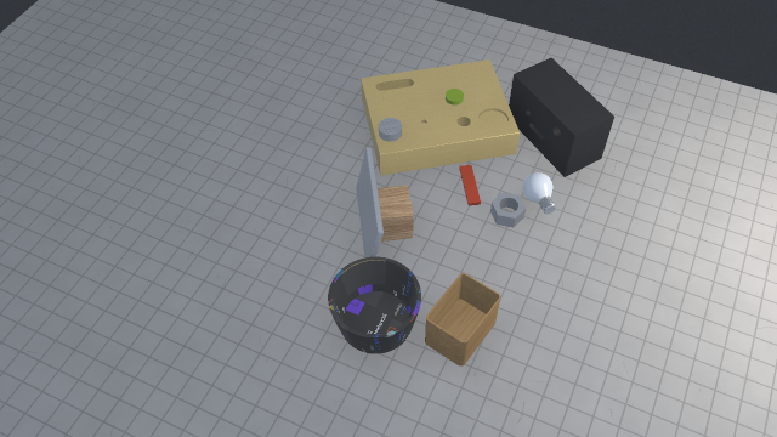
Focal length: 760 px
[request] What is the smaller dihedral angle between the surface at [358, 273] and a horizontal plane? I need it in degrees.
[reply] 81°.
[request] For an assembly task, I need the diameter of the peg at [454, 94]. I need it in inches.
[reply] 1.0 inches.
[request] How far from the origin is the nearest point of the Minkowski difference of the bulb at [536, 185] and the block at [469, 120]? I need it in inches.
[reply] 2.3 inches.
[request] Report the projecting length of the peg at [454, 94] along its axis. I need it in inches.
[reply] 0.3 inches.
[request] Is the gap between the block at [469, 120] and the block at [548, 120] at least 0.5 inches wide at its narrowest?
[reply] No.
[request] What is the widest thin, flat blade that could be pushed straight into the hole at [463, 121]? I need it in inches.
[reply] 0.7 inches.
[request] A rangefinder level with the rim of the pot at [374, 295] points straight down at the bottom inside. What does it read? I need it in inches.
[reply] 2.2 inches.
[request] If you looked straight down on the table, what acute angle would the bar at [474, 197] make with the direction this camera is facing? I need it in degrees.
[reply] 6°.
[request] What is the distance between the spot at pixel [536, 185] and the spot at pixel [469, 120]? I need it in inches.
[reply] 5.4 inches.
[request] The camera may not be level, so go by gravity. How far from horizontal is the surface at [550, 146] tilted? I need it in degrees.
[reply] 90°.
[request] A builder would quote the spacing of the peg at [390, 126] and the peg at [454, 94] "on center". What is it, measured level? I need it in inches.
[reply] 4.3 inches.
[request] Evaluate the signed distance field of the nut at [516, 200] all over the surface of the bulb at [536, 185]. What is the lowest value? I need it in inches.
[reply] 0.4 inches.
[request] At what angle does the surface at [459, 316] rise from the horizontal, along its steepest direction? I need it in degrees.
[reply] 0°.
